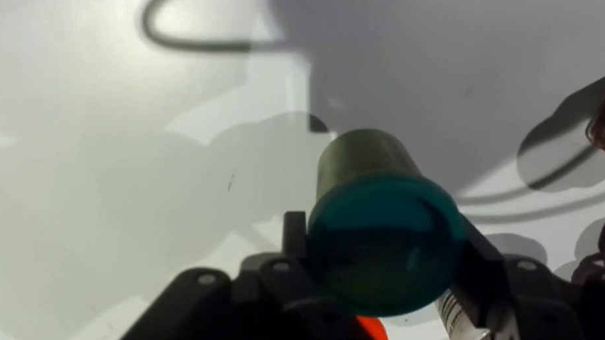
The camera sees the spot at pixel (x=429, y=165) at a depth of 27 centimetres.
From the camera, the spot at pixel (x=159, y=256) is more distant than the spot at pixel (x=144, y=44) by 5 centimetres.
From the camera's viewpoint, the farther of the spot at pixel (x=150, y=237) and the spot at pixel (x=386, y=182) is the spot at pixel (x=150, y=237).
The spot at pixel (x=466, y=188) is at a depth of 27 centimetres.
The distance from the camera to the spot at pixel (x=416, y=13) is 23 centimetres.
